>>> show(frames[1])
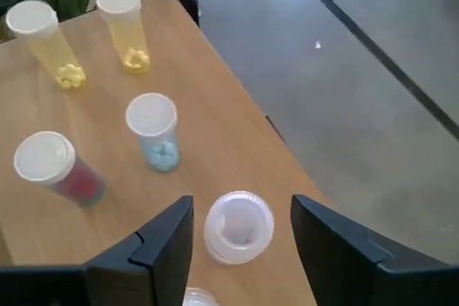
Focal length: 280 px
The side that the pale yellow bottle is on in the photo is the left.
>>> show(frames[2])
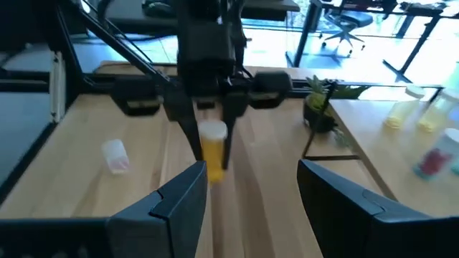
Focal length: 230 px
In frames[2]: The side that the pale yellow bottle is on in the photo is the right.
